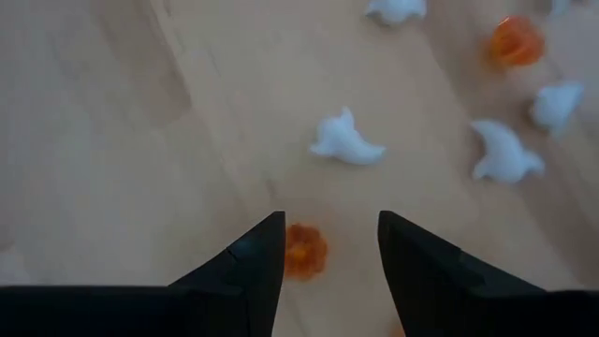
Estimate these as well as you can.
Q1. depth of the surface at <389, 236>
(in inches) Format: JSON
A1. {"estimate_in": 3.6}

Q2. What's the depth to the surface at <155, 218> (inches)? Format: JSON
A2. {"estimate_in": 5.2}

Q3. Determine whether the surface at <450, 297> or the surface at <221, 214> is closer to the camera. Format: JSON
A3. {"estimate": "surface at <450, 297>"}

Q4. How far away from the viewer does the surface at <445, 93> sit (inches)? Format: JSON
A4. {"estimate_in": 5.7}

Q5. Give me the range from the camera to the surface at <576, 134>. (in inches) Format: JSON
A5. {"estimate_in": 5.8}

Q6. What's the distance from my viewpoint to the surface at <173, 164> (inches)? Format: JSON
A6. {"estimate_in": 5.3}

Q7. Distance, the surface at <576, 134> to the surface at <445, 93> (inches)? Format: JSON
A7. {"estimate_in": 2.7}

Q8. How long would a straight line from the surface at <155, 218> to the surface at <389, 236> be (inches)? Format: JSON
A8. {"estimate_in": 3.9}

